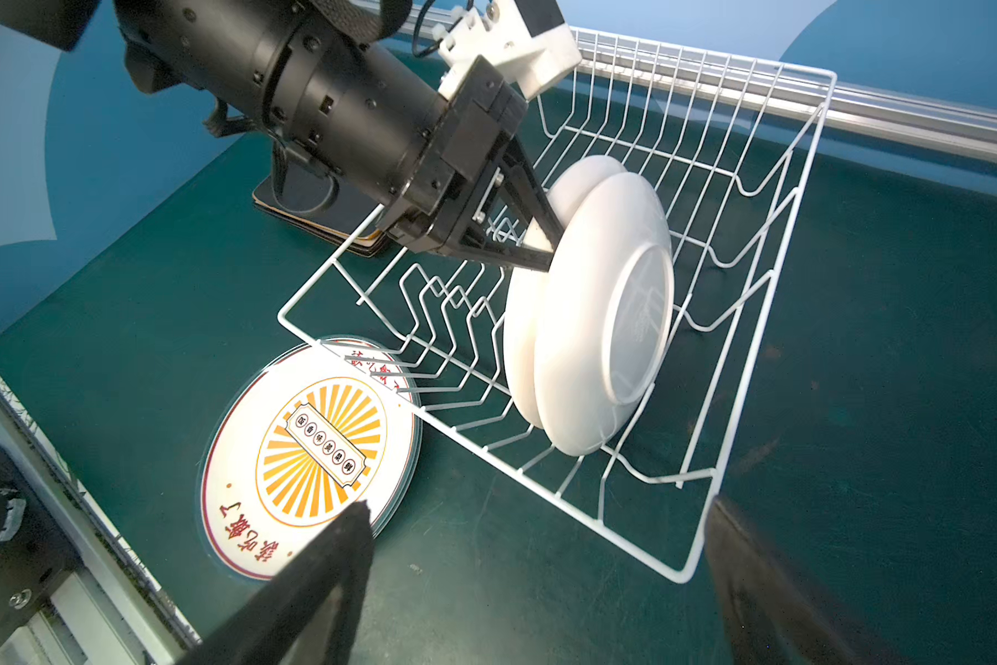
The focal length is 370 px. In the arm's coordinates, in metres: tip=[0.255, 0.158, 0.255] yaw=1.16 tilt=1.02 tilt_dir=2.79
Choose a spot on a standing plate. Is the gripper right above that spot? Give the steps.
Standing plate: pixel (522, 345)
Going straight down, the gripper lands at: (558, 539)
Gap right in the image ≈ -0.012 m
Gap up in the image ≈ 0.092 m
Image right, in the arm's axes = (cos(yaw), sin(yaw)) = (cos(1.16), sin(1.16)) = (0.399, 0.917)
Image up, in the arm's axes = (-sin(yaw), cos(yaw)) = (-0.917, 0.399)
Move = gap right · image right + gap up · image up = -0.012 · (0.399, 0.917) + 0.092 · (-0.917, 0.399) = (-0.089, 0.026) m
New position = tip + move = (0.255, 0.158) + (-0.089, 0.026) = (0.166, 0.184) m
Distance to move = √((-0.089)² + 0.026²) = 0.093 m
Lined up (within 0.02 m)? 0.093 ≥ 0.02, so no
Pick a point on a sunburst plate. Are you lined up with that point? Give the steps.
Sunburst plate: pixel (317, 449)
Going straight down, the gripper lands at: (558, 539)
Gap right in the image ≈ -0.225 m
Gap up in the image ≈ 0.072 m
Image right, in the arm's axes = (cos(yaw), sin(yaw)) = (cos(1.16), sin(1.16)) = (0.399, 0.917)
Image up, in the arm's axes = (-sin(yaw), cos(yaw)) = (-0.917, 0.399)
Move = gap right · image right + gap up · image up = -0.225 · (0.399, 0.917) + 0.072 · (-0.917, 0.399) = (-0.156, -0.178) m
New position = tip + move = (0.255, 0.158) + (-0.156, -0.178) = (0.099, -0.020) m
Distance to move = √((-0.156)² + (-0.178)²) = 0.237 m
Lined up (within 0.02 m)? 0.237 ≥ 0.02, so no
